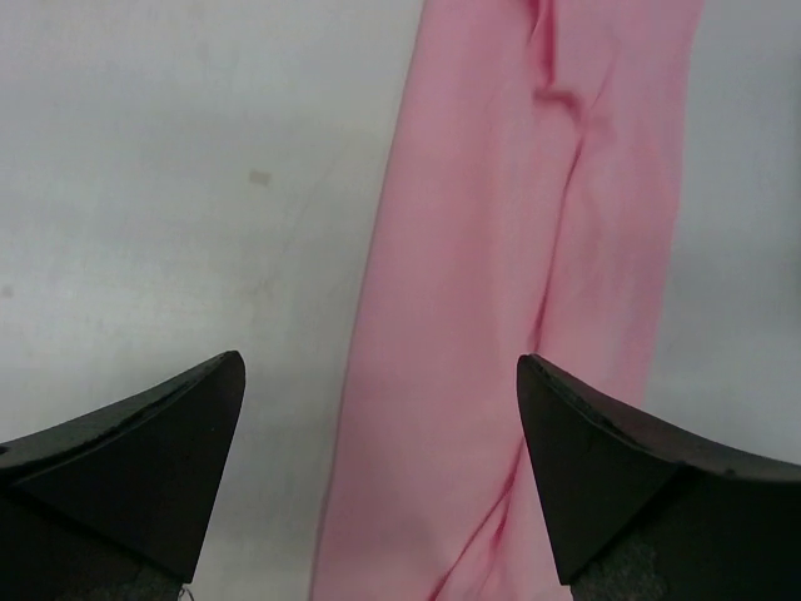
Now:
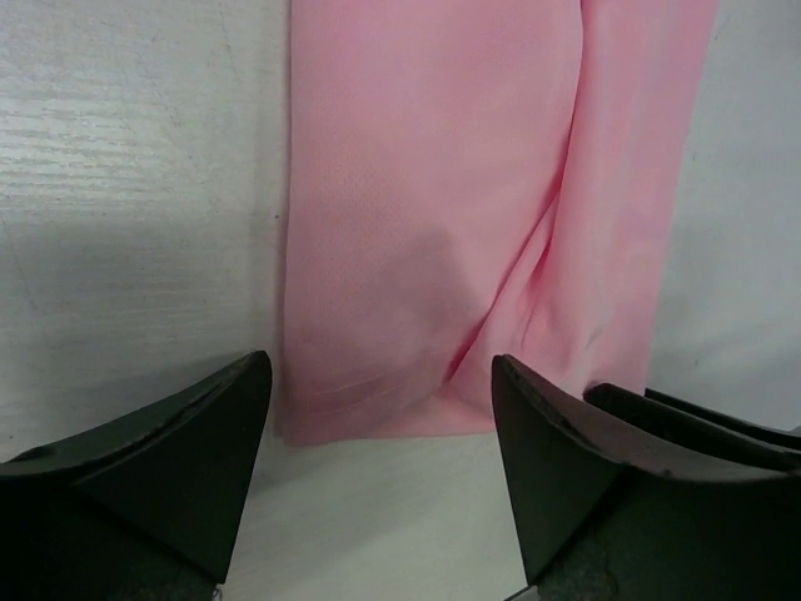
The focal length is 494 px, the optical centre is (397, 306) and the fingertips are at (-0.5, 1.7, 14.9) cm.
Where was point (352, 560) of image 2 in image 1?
out of view
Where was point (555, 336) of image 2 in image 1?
[503, 591]
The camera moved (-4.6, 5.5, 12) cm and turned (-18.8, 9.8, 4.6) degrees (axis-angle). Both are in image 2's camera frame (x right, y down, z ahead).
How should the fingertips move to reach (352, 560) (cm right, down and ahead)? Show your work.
Match in image 1: out of view, so can't triangulate
Depth by eye ≈ 18.2 cm
Right of the camera = (x − centre x) × depth ÷ focal length = (352 − 397) × 18.2 ÷ 494 = -1.7 cm
Down from the camera = (y − centre y) × depth ÷ focal length = (560 − 306) × 18.2 ÷ 494 = 9.4 cm
From the fingertips = (right, down, depth) − fingertips = (-1.7, 9.4, 18.2) − (-0.5, 1.7, 14.9) = (-1.2, 7.7, 3.3) cm
Would the fingertips close on that exact spot? no
